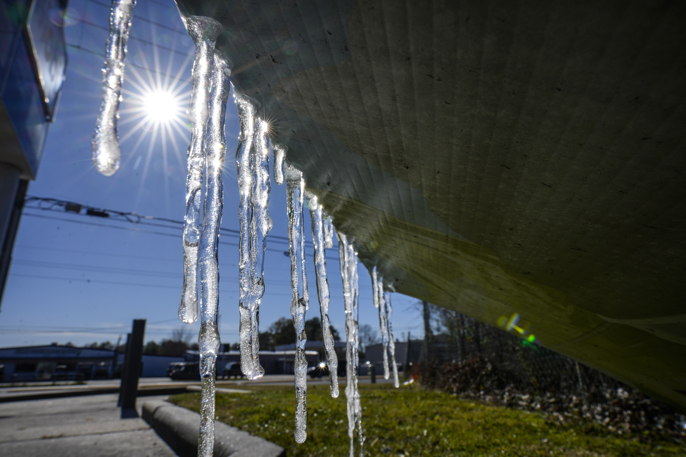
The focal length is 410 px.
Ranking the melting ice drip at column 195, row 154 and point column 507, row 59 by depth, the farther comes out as the melting ice drip at column 195, row 154.
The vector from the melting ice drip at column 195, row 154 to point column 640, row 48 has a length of 30.7 cm.
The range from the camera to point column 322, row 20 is 25.9 cm.
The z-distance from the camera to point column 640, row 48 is 23.8 cm.
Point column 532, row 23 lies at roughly 24.2 cm from the camera.
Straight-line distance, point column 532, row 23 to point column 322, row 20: 12.6 cm.
